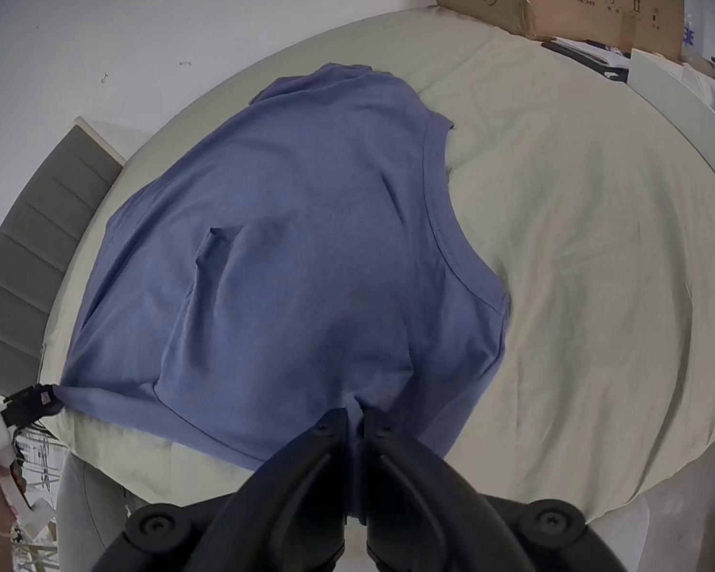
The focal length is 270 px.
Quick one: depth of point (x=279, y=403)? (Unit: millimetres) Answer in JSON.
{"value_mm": 147}
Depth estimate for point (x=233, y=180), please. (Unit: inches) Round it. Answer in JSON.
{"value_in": 10}
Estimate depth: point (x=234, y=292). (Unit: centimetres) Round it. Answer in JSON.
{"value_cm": 19}
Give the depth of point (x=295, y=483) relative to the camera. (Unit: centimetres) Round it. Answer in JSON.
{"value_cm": 6}
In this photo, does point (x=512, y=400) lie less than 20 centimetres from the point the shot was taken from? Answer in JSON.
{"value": true}
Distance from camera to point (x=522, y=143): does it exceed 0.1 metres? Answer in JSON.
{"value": true}
